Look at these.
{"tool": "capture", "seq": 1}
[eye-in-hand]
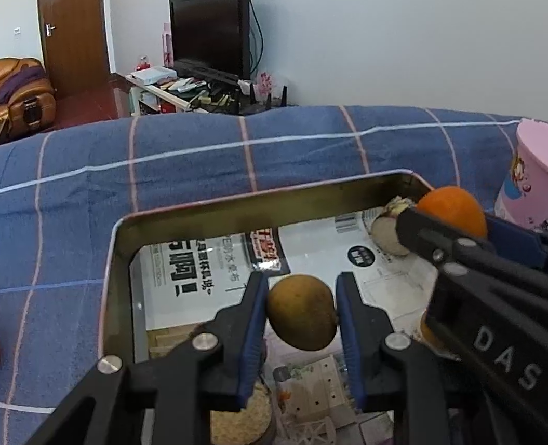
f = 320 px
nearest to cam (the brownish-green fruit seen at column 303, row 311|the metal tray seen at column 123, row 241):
the brownish-green fruit
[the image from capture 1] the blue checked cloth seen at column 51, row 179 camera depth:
211 millimeters
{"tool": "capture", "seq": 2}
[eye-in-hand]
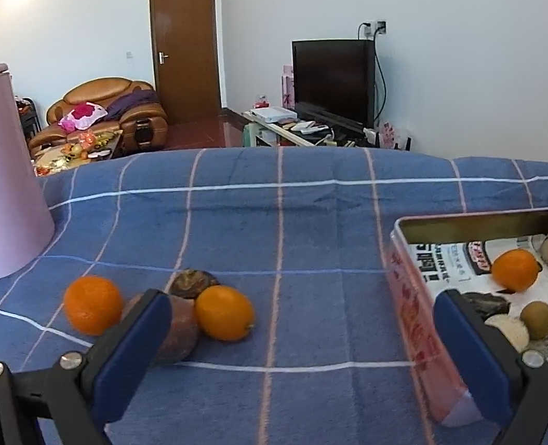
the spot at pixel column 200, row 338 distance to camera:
202 millimeters
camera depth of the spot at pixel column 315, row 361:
183 millimeters
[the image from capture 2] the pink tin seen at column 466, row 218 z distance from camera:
233 millimeters
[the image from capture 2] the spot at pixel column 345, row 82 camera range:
1518 millimeters
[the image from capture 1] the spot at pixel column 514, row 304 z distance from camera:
57 millimeters
